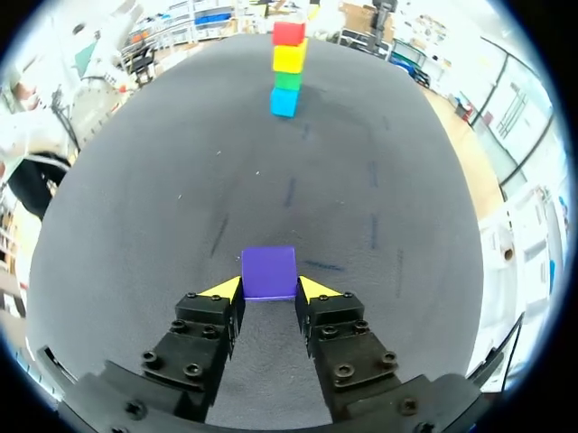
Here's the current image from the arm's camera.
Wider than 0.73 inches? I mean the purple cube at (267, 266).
yes
